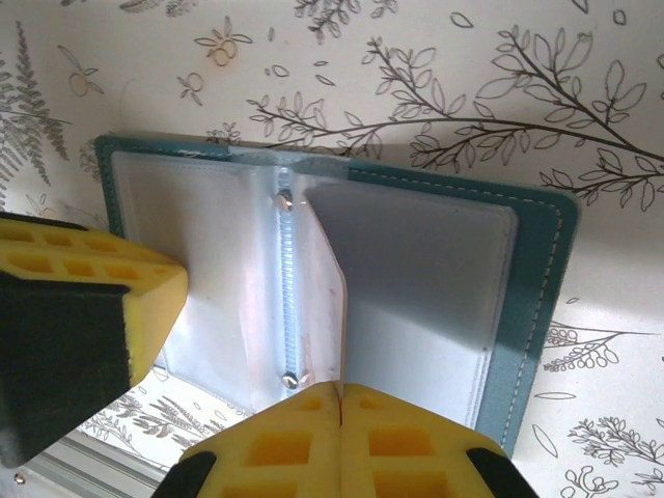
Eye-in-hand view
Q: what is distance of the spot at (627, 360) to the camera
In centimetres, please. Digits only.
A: 11.1
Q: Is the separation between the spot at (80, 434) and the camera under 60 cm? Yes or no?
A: yes
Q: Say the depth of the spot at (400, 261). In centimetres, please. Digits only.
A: 12.1
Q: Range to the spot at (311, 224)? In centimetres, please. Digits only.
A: 12.8
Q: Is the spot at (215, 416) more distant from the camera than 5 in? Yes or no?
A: yes
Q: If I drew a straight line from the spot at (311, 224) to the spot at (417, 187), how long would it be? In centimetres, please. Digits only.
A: 3.6
